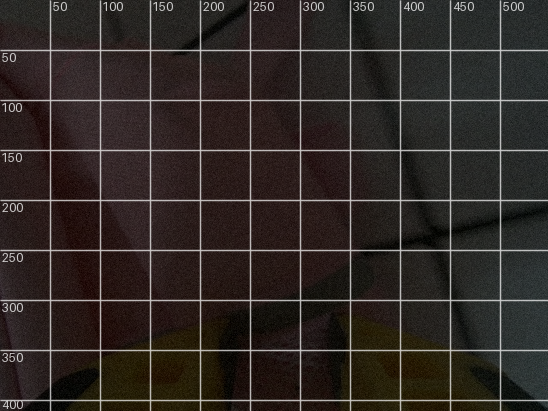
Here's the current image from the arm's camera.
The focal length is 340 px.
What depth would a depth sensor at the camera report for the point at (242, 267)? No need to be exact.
0.10m
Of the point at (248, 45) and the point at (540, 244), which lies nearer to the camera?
the point at (540, 244)
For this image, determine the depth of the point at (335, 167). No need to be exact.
0.12m
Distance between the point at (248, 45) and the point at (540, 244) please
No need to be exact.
0.12m
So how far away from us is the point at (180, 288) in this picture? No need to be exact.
0.10m
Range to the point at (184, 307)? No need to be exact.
0.10m
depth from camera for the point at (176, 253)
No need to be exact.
0.10m
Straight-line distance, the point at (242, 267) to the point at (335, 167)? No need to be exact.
0.05m
